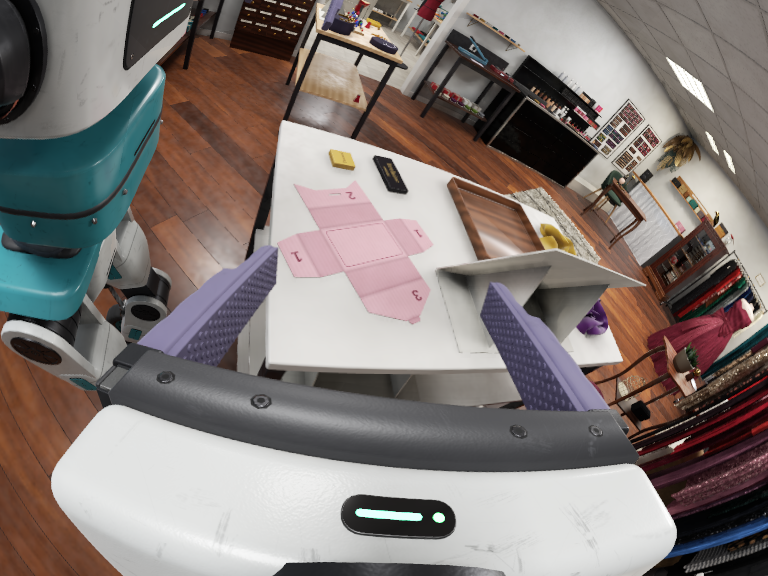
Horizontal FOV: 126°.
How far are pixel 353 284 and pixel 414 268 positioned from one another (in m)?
0.155

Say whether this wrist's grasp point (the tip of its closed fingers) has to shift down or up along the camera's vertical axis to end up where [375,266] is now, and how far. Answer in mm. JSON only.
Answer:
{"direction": "up", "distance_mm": 37}

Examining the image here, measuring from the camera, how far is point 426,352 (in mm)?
596

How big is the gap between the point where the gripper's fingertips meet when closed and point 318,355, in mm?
321

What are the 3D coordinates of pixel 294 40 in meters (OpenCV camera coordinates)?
(-0.877, -2.425, 2.741)

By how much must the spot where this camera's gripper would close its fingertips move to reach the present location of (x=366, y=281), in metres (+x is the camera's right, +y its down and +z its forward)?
(-0.030, -0.008, 0.412)

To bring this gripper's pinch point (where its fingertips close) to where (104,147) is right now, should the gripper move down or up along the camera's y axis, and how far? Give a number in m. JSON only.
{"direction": "up", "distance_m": 0.133}

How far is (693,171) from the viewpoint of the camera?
14.930ft

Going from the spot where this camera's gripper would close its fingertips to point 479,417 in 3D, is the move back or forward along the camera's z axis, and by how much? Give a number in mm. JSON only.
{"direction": "back", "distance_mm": 132}

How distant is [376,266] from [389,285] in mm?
45

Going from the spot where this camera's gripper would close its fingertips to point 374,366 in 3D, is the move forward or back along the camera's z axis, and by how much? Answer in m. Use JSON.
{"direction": "forward", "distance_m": 0.324}

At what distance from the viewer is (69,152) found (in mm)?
218

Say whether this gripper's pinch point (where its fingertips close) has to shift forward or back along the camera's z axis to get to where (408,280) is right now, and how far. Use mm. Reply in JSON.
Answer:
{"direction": "forward", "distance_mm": 465}

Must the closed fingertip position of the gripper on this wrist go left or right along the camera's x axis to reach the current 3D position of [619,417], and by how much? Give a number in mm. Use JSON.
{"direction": "right", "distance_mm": 80}

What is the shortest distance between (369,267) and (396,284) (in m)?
0.060

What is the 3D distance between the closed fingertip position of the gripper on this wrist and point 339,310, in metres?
0.361

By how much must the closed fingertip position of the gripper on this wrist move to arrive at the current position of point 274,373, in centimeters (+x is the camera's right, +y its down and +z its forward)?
(-17.8, 14.3, 33.1)

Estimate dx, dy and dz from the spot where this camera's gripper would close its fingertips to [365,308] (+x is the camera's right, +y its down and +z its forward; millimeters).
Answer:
(-31, 38, 380)

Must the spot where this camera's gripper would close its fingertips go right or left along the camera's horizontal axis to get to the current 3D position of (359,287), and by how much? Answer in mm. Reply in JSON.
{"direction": "left", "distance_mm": 42}

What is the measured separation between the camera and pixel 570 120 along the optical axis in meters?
4.145
